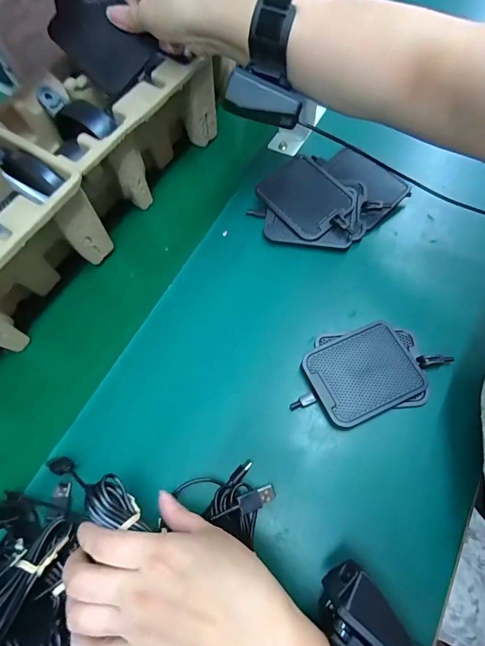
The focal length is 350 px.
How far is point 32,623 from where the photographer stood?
0.242 metres

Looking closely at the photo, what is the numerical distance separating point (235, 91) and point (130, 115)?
4.39 inches

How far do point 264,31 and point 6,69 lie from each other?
0.416 metres

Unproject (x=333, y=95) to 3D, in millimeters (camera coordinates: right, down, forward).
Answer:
(83, -207, 326)

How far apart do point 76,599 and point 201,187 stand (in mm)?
471

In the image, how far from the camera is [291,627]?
0.634ft

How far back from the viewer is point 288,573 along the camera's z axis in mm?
270

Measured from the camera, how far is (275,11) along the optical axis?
0.299 metres

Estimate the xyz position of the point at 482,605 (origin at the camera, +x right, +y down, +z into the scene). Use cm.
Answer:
(24.3, 28.6, 32.8)

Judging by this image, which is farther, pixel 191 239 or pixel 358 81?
pixel 191 239

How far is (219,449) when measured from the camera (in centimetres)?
36.2

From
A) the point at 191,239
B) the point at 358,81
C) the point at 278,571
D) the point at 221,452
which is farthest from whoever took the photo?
the point at 191,239

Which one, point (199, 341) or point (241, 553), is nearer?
point (241, 553)

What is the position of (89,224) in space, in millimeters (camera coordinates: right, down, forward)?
(-159, -102, 378)

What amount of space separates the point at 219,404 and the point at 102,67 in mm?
385

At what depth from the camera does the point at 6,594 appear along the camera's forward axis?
0.741ft

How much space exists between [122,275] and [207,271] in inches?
4.57

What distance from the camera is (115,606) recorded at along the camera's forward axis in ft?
0.673

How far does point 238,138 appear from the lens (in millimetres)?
505

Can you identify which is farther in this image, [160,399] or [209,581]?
[160,399]

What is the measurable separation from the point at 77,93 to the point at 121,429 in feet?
1.189

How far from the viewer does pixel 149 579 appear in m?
0.205

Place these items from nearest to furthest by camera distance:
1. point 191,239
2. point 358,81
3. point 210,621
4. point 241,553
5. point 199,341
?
point 210,621
point 241,553
point 358,81
point 199,341
point 191,239
